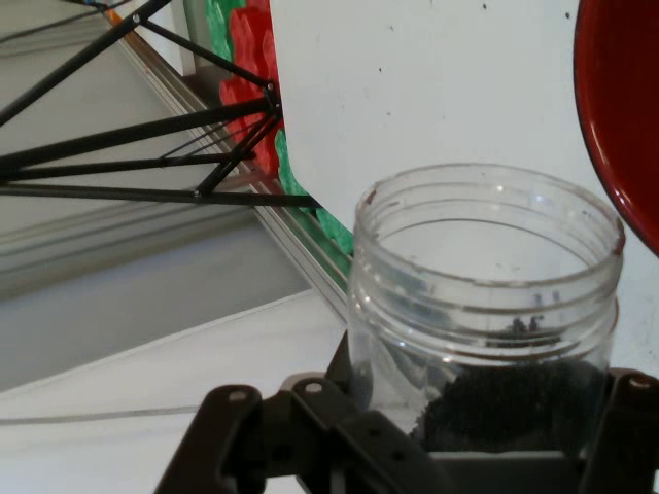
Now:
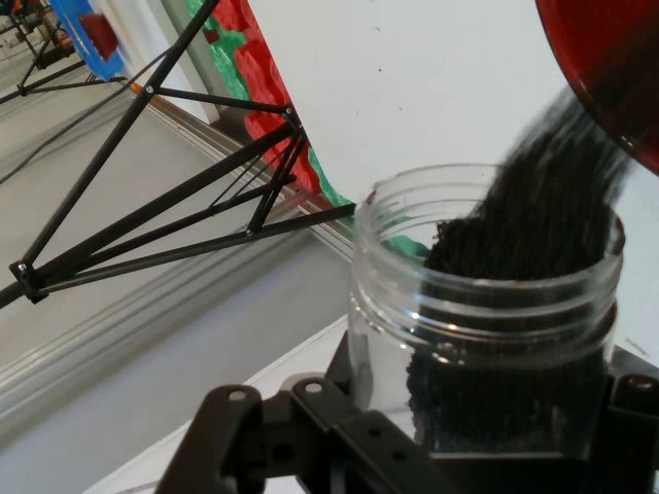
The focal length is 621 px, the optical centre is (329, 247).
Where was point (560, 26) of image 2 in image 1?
[592, 69]
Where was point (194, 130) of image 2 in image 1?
[162, 78]
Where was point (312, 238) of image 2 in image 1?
[254, 219]
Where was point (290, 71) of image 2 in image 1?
[287, 46]
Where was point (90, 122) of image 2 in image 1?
[55, 39]
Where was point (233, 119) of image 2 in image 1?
[208, 79]
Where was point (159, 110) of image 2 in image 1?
[131, 48]
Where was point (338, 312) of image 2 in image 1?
[261, 298]
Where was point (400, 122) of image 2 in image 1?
[384, 128]
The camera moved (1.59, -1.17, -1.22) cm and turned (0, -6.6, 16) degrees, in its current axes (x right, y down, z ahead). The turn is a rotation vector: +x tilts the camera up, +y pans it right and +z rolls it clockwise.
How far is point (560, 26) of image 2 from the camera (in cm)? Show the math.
Same point in image 1: (592, 69)
Lens distortion: small
Corrected for the turn = (592, 69) rotated by (0, 6.6, -16) degrees = (616, -20)
Shift in x = 616 - 560 = 56 px
Pixels from centre = 616 - 329 = 287 px
Depth = (focal length * move right - pixels from centre * move ahead) / shift = (621 * 1.59 - 287 * (-1.22)) / 56 = (987.39 - (-350.14)) / 56 = 1337.53 / 56 = 23.9 cm
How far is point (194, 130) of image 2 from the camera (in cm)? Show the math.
Same point in image 1: (162, 78)
Lens distortion: small
Corrected for the turn = (162, 78) rotated by (0, 6.6, -16) degrees = (197, 124)
Shift in y = 124 - 130 = -6 px, too small to triangulate
Depth ~ 180.5 cm
